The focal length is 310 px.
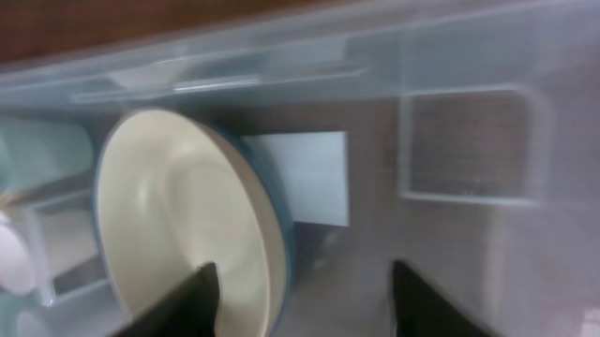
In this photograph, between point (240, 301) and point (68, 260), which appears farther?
point (68, 260)

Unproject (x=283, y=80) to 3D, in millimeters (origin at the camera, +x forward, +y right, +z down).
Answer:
(235, -11, -67)

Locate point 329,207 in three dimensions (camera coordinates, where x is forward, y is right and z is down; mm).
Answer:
(239, 25, 31)

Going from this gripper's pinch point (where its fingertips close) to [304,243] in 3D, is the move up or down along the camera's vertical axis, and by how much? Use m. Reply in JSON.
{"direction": "down", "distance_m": 0.029}

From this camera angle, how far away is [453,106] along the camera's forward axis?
0.623 ft

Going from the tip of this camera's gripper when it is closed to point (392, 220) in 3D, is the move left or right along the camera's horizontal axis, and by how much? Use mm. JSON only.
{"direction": "right", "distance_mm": 69}

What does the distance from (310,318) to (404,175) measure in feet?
0.498

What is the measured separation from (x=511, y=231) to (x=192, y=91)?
0.268 m

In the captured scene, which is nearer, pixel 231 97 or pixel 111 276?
pixel 231 97

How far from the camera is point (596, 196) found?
0.555 ft

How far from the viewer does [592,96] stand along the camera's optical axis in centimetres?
16.3

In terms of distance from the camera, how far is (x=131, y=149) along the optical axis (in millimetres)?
254

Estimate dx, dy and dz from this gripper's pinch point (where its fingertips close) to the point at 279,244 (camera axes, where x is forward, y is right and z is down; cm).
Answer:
(11.0, -1.1, 1.7)

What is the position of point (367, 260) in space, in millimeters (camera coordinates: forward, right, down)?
(233, 54, 72)

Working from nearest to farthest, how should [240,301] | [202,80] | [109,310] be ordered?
1. [240,301]
2. [202,80]
3. [109,310]

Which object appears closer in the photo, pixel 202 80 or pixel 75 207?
pixel 202 80

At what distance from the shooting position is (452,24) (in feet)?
0.602

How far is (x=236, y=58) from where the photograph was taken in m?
0.249

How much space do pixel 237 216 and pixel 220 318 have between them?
0.083 meters

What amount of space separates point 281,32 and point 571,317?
268 millimetres

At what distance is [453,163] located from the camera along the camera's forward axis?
0.196 m

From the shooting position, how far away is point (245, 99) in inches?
9.95

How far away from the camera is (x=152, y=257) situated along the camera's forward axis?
0.289 metres

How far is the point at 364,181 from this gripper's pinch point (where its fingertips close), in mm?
140

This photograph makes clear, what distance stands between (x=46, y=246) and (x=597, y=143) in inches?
18.38

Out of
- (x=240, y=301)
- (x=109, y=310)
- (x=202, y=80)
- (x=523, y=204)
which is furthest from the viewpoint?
(x=109, y=310)

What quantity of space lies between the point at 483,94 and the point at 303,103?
119 millimetres
